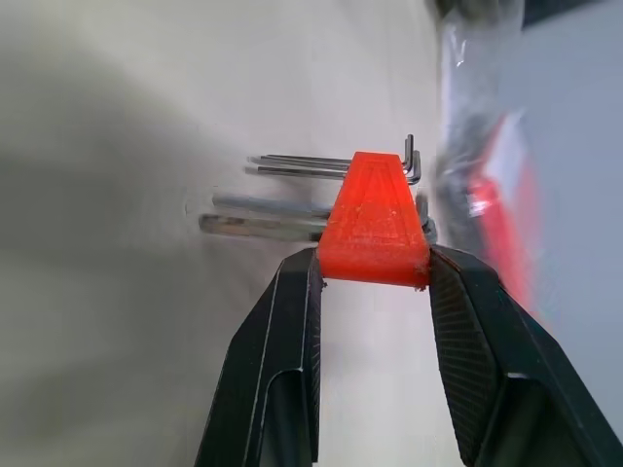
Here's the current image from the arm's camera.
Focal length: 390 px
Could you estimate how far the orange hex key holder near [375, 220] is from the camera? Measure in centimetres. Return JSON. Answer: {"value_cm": 10.1}
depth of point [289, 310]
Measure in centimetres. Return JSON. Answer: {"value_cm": 7.0}
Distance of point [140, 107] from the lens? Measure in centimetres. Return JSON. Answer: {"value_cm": 10.3}
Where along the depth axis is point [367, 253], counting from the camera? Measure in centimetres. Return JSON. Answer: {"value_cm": 9.2}
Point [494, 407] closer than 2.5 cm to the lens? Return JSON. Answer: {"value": false}
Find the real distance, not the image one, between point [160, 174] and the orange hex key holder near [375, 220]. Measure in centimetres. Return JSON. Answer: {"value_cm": 5.9}
